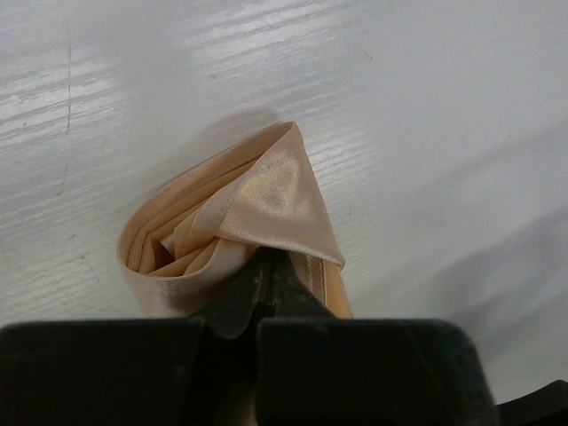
Operator: Distance of the surface at <186, 69> relative to the surface at <445, 229> (inches)? Tell me briefly.
Robot: Looks like 5.9 in.
Operator: What distance is the surface at <5, 281> from the camera at (inches)? Tell me briefly.
Robot: Maybe 4.9 in.
Operator: Compute the depth of the surface at <382, 161> in camera coordinates. Report lengths in inches. Tell me briefly.
Robot: Somewhere near 6.3 in.
Operator: distance camera the surface at <195, 85>
Report lengths in inches. Tell me briefly.
Robot: 4.8 in, roughly.
Operator: If I'm looking through this camera, how far away is the surface at <321, 114> (inches)? Tell me briefly.
Robot: I'd say 5.6 in.
Operator: In three-dimensional space, how far apart are the surface at <5, 281> and the surface at <321, 114> (inches)? Tell me briefly.
Robot: I get 5.3 in.
